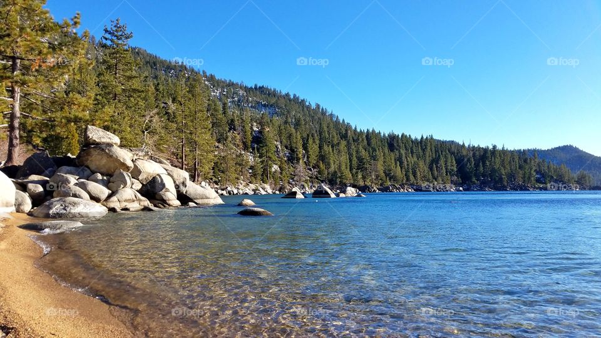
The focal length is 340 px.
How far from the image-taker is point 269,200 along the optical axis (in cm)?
5344

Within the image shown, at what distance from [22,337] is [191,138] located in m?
55.0

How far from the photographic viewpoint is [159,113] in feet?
220

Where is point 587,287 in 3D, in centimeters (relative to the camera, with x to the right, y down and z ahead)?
(675, 279, 791)

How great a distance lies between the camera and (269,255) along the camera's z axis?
37.4 feet

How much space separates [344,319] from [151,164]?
29506 mm

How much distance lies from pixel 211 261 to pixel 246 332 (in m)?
5.15

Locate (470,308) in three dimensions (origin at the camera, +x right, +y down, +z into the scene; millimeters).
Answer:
(3330, 2729, 6590)

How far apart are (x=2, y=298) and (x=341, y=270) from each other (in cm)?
732

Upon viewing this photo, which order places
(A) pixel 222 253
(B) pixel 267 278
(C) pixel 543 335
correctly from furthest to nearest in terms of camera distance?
(A) pixel 222 253 > (B) pixel 267 278 > (C) pixel 543 335

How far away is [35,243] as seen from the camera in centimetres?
1174

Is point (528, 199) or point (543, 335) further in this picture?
point (528, 199)

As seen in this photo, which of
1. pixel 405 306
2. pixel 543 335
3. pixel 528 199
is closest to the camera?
pixel 543 335

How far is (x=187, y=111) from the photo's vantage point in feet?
180

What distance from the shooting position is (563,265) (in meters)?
10.2

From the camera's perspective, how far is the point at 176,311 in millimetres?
6348

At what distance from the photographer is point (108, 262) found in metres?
9.83

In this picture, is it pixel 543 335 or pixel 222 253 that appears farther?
pixel 222 253

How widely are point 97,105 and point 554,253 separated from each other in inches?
1504

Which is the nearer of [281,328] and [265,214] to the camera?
[281,328]

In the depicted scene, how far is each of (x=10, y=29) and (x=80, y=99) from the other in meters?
5.59

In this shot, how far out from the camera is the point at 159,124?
51.5 meters

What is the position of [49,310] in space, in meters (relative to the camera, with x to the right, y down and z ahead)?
(-4.32, 2.43, 5.78)
